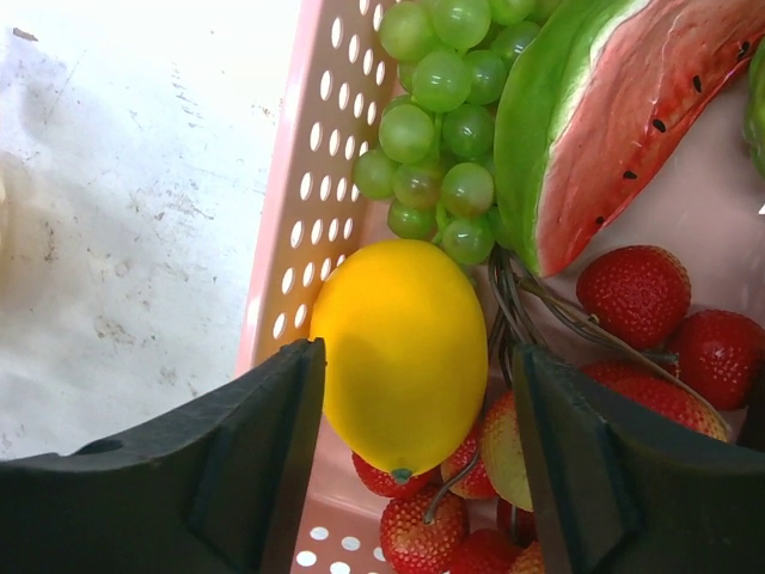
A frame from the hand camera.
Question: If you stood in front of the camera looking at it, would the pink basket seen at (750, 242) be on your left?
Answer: Yes.

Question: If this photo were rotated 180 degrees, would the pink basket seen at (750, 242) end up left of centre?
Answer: Yes.

